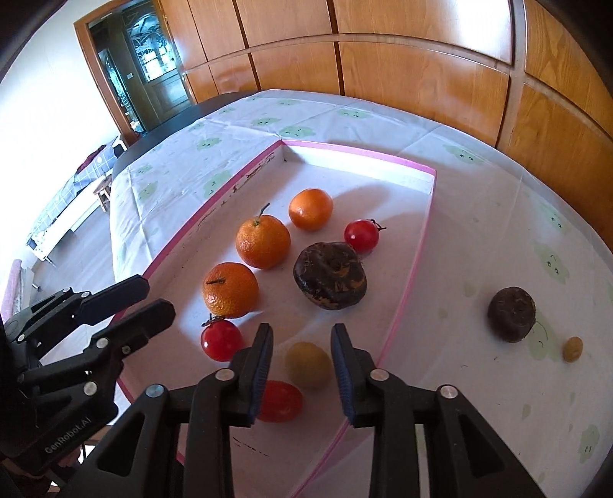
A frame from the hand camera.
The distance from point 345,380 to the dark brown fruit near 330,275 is 7.1 cm.
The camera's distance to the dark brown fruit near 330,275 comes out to 14.0 cm.
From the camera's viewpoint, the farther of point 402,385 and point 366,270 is point 366,270.
